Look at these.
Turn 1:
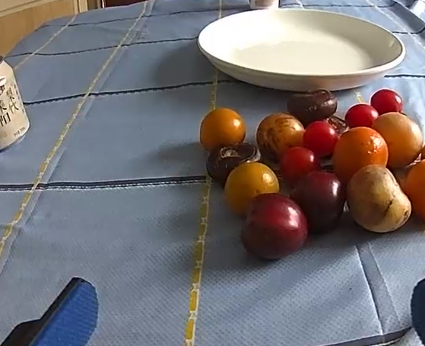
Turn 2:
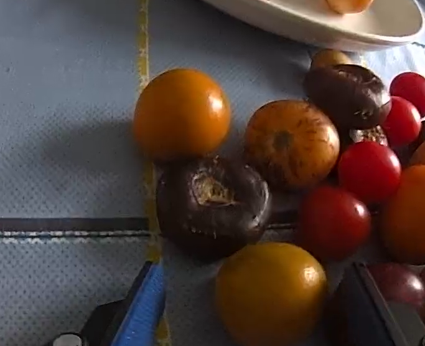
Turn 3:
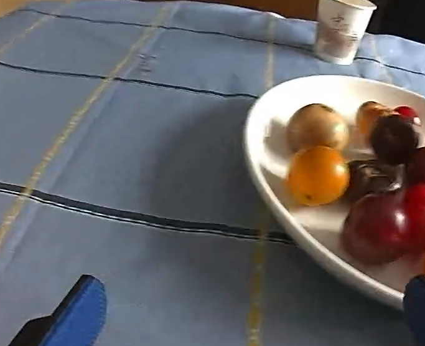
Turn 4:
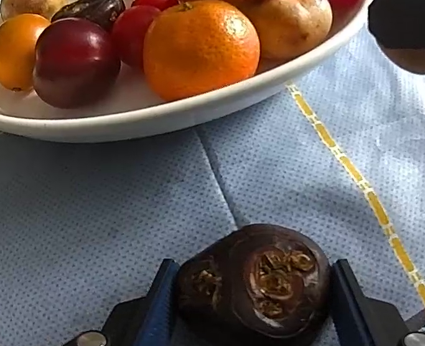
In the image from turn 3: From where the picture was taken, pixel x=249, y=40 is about 48 centimetres away.
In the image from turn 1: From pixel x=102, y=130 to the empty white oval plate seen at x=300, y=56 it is 27 centimetres.
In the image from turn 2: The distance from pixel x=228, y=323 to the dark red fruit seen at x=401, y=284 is 6 centimetres.
